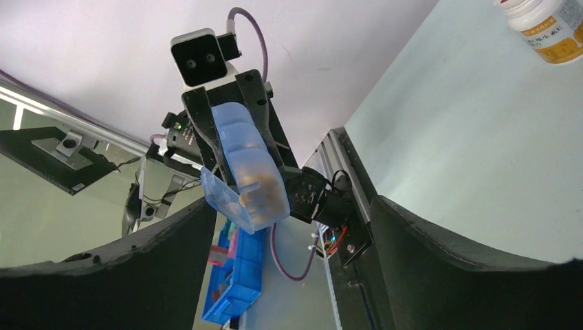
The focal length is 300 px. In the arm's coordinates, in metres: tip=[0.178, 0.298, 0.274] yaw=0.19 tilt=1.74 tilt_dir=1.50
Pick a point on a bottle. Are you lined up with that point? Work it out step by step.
Bottle: at (547, 20)
Going straight down, the gripper lands at: (292, 200)
Gap right in the image ≈ 0.188 m
Gap up in the image ≈ 0.205 m
Image right, in the arm's axes = (cos(yaw), sin(yaw)) = (cos(0.19), sin(0.19)) = (0.982, 0.189)
Image up, in the arm's axes = (-sin(yaw), cos(yaw)) = (-0.189, 0.982)
Move = gap right × image right + gap up × image up = 0.188 × (0.982, 0.189) + 0.205 × (-0.189, 0.982) = (0.146, 0.237) m
Target = tip + move = (0.178, 0.298) + (0.146, 0.237) = (0.324, 0.535) m
Distance to move = √(0.146² + 0.237²) = 0.278 m
Lined up (within 0.02 m)? 0.278 ≥ 0.02, so no
